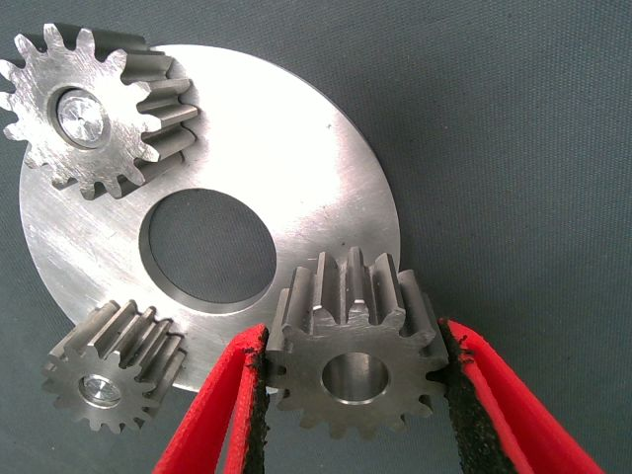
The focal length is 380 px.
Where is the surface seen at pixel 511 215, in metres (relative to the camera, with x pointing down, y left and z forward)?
(-0.009, -0.060, 0.117)

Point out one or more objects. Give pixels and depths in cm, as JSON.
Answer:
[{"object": "disc", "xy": [295, 167], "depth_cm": 10.9}]

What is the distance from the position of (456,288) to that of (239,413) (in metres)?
0.088

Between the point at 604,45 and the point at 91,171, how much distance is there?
0.132 meters

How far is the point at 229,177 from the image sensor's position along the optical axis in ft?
0.365

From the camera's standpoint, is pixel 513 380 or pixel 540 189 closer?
pixel 513 380

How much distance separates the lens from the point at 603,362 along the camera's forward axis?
14.0 cm

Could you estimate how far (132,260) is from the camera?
0.411 ft

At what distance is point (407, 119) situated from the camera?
0.351 ft

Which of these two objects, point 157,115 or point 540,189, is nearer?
point 157,115

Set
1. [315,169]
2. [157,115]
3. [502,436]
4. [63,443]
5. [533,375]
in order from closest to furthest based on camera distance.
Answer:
[502,436]
[157,115]
[315,169]
[533,375]
[63,443]

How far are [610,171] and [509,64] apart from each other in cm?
4.5

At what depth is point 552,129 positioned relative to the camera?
106mm

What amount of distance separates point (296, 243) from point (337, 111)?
0.135 feet

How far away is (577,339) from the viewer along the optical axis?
13.6 centimetres

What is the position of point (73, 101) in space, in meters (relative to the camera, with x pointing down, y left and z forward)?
(-0.031, 0.054, 0.082)

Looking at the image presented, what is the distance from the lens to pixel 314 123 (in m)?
0.103

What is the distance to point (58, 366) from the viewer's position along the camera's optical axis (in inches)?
4.50
